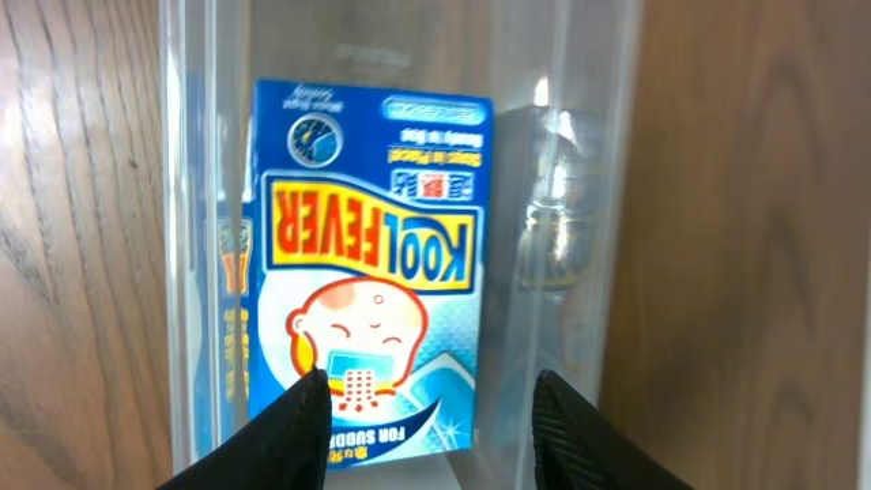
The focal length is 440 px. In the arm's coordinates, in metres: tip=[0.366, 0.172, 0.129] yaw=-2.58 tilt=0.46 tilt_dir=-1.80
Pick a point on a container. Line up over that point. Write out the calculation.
Container: at (534, 55)
Going straight down, the gripper lands at: (352, 297)
Error right in the picture: about 0.103 m
Error up in the picture: about 0.121 m
Picture right, in the arm's axes = (cos(yaw), sin(yaw)) = (cos(-2.58), sin(-2.58)) = (-0.846, -0.533)
Picture up, in the arm's axes = (-sin(yaw), cos(yaw)) = (0.533, -0.846)
Move = error right * picture right + error up * picture up = 0.103 * (-0.846, -0.533) + 0.121 * (0.533, -0.846) = (-0.023, -0.157) m
New position = tip + move = (0.366, 0.172) + (-0.023, -0.157) = (0.343, 0.015) m
Distance to move = sqrt((-0.023)^2 + (-0.157)^2) = 0.159 m
Lined up already (within 0.02 m)? 0.159 >= 0.02, so no
